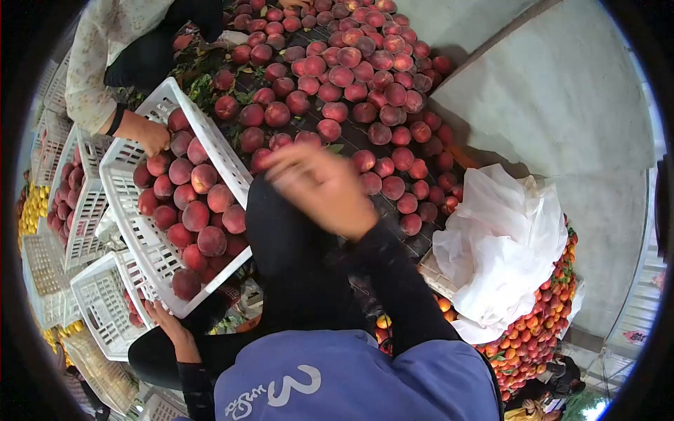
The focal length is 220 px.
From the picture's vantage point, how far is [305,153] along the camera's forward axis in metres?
0.217

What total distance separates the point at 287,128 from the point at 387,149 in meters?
0.372

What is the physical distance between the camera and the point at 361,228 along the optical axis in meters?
0.246

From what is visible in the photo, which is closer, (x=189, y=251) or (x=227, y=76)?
(x=189, y=251)

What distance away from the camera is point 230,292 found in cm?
60.1

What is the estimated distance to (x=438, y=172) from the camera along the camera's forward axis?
76.5 centimetres

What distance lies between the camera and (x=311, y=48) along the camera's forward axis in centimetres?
60.0

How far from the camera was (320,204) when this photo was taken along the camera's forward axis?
0.225 m

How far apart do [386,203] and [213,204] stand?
569 mm

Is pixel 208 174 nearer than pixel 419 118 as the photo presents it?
Yes

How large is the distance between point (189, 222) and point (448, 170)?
0.876m

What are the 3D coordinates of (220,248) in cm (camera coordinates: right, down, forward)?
(-30.7, 10.1, 46.7)

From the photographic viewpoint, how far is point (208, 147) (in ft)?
1.199

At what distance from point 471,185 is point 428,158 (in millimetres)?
236

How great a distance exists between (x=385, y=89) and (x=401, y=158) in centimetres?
24.9

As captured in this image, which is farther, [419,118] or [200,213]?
[419,118]

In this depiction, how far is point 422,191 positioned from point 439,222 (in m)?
0.145

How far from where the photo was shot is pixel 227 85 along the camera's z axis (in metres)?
0.625

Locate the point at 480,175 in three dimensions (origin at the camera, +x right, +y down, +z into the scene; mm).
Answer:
(420, -102, 556)

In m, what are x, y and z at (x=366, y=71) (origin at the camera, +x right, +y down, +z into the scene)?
(0.079, -0.460, 0.614)

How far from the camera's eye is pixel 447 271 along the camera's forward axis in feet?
1.878
